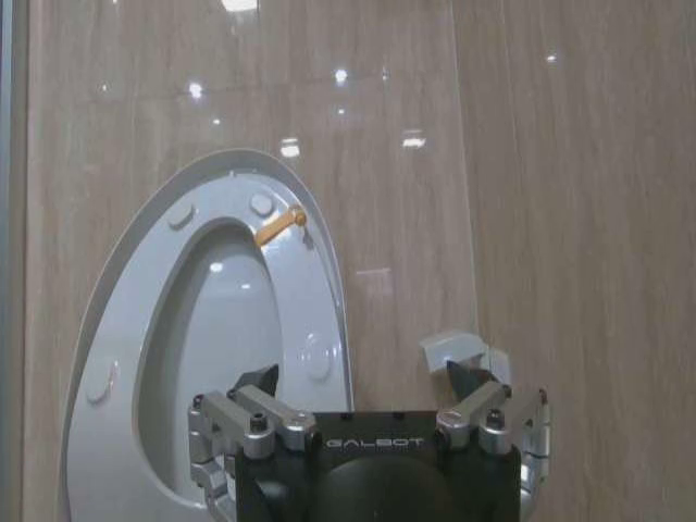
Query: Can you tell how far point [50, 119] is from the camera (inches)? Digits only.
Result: 33.6
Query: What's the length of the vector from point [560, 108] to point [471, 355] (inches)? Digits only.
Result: 14.0
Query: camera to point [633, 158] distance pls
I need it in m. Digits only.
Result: 0.342
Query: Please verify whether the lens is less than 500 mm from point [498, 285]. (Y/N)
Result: N
